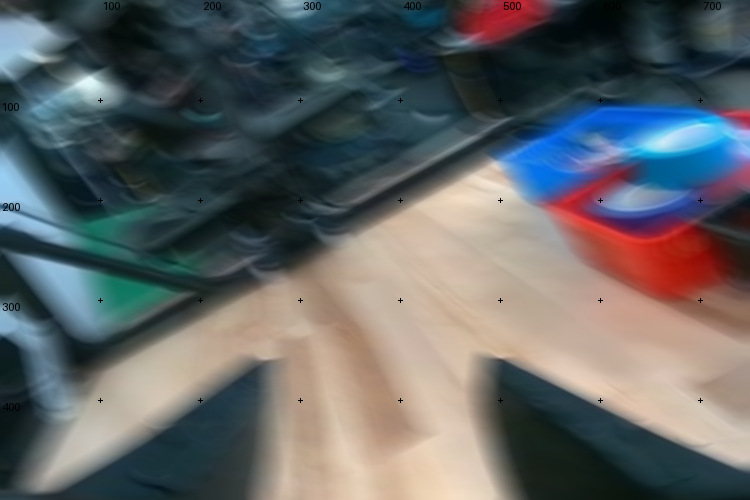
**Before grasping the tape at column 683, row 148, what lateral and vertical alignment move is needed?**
Jog 8.3 inches right and 1.0 inches up.

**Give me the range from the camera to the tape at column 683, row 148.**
I'd say 13.0 inches.

